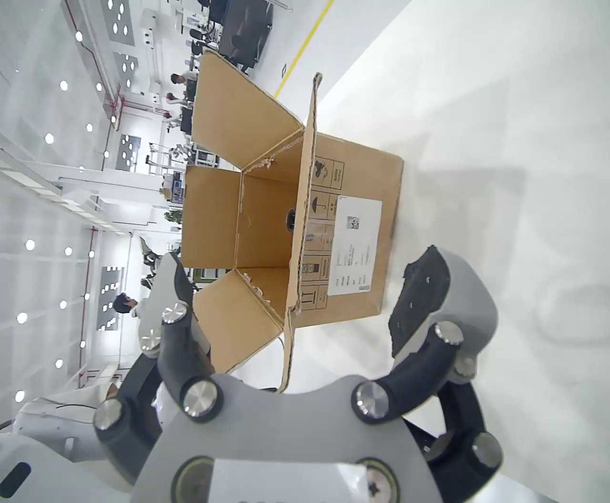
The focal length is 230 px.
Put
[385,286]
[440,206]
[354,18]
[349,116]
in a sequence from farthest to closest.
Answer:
[354,18] > [349,116] > [385,286] > [440,206]

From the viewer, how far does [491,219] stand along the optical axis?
0.707 ft

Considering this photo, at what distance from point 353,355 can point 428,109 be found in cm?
39.8

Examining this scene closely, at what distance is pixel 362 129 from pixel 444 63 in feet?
0.51

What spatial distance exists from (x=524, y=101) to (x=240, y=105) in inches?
11.78

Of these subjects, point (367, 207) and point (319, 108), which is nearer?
point (367, 207)

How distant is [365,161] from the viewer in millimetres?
286

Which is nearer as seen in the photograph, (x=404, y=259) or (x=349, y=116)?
(x=404, y=259)

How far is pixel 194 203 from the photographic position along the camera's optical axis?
50.0cm

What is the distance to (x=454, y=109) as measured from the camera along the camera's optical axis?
0.818ft

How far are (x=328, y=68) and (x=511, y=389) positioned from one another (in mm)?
2127

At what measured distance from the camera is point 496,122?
0.21 m

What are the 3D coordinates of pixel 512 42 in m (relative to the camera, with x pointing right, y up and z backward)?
(0.221, 0.199, -0.189)

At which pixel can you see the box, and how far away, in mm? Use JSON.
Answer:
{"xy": [267, 223], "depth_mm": 558}

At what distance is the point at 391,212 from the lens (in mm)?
320

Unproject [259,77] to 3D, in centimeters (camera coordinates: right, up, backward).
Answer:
(-53.5, 283.4, -378.9)

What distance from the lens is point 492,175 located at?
0.21 metres

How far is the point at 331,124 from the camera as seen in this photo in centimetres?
48.4
